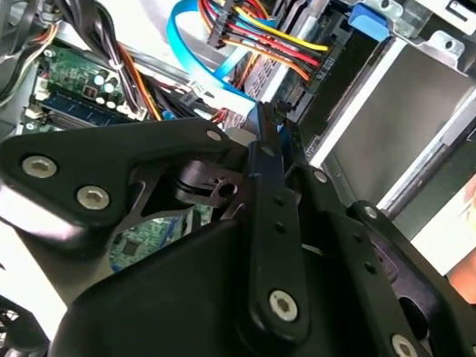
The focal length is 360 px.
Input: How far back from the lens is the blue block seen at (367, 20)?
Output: 14.5 cm
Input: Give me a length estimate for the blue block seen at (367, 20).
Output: 1.8 cm
